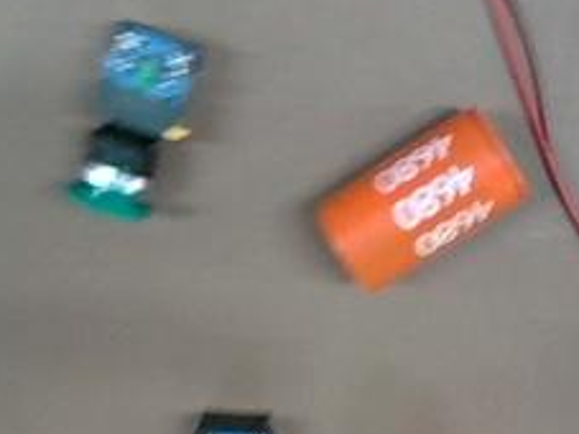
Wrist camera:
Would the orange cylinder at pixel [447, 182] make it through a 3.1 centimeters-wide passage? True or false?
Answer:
false
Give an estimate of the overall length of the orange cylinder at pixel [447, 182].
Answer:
~8.1 centimeters
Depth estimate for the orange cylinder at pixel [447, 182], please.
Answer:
~39.9 centimeters
